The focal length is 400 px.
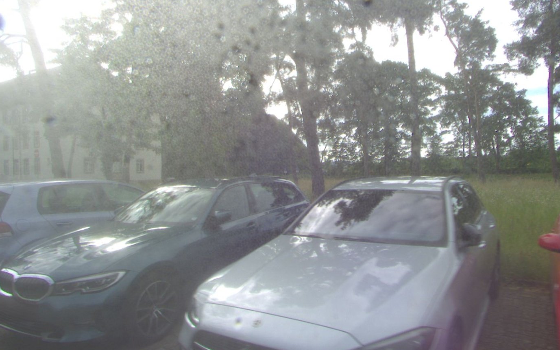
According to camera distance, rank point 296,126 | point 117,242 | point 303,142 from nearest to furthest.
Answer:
1. point 117,242
2. point 296,126
3. point 303,142

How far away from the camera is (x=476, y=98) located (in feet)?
150

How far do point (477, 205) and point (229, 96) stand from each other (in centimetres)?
2109

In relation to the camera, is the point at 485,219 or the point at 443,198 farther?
the point at 485,219

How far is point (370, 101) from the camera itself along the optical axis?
40.4 feet

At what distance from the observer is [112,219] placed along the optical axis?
17.2 ft

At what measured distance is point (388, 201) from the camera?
366cm

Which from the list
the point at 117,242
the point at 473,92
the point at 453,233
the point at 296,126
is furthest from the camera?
the point at 473,92

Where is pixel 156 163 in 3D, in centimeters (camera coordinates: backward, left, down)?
(-6671, 2026, -186)

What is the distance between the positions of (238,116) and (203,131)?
2.91 m

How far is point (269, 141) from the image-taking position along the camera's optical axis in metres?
10.0

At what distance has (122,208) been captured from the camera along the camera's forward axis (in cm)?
551

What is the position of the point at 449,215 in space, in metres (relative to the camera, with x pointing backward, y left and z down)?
(-3.27, -1.41, 0.32)

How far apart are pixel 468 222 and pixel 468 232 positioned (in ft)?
2.19

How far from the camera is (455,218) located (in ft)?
10.6

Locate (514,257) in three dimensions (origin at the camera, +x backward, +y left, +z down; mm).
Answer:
(-5529, -3336, 1133)

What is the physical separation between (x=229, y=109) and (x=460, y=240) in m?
21.1

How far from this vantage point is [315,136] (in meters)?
12.0

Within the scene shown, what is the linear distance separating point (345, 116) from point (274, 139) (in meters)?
47.4

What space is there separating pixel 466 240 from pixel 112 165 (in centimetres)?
3354

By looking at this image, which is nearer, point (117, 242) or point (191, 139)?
point (117, 242)

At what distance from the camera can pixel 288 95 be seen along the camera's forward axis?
31.8 ft

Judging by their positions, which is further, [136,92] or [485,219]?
[136,92]
